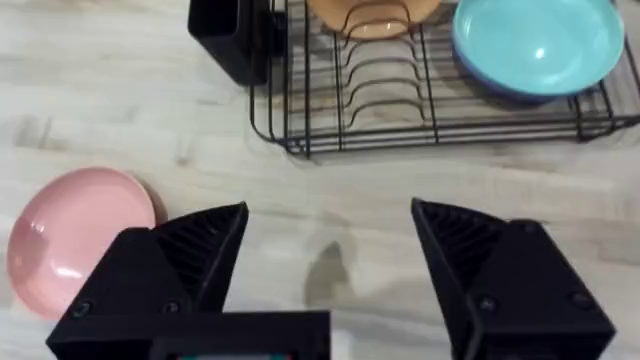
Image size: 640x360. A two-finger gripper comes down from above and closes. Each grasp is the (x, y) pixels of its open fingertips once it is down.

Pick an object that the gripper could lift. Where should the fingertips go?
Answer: [[401, 110], [410, 151]]

